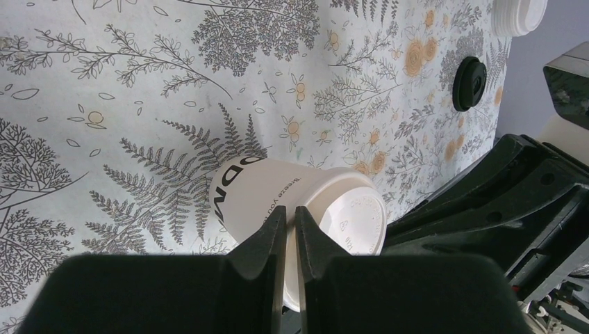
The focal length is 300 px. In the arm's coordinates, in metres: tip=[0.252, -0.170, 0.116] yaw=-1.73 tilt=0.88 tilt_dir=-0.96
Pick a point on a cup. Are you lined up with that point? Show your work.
Cup: at (258, 184)
Going straight down, the gripper lands at: (199, 161)
Error right in the image ~ 0.013 m
Error up in the image ~ -0.005 m
Image right, in the arm's axes = (cos(yaw), sin(yaw)) = (cos(-1.73), sin(-1.73)) = (-0.159, -0.987)
Image up, in the arm's axes = (-sin(yaw), cos(yaw)) = (0.987, -0.159)
Move = error right * image right + error up * image up = 0.013 * (-0.159, -0.987) + (-0.005) * (0.987, -0.159) = (-0.007, -0.012) m
Goal = tip + move = (0.252, -0.170) + (-0.007, -0.012) = (0.245, -0.182) m
Distance to move = sqrt((-0.007)**2 + (-0.012)**2) = 0.014 m
Lined up (within 0.02 m)? 0.014 < 0.02, so yes
